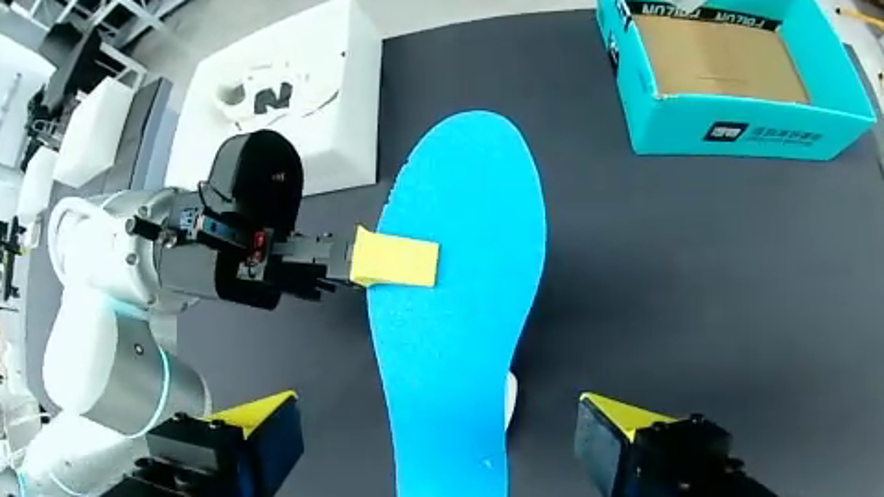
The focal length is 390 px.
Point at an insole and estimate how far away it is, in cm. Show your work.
Location: (468, 194)
Edges: (371, 325), (515, 346)
Size in the image = sqrt((515 - 371)^2 + (346 - 325)^2) = 146 px
True size ≈ 7.2 cm
Depth = focal length * true size / size in the image = 390 * 7.2 / 146 = 19.2 cm
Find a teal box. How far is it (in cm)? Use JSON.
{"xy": [667, 124], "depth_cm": 39.9}
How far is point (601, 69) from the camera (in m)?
0.528
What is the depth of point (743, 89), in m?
0.449
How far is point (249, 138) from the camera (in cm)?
20.7
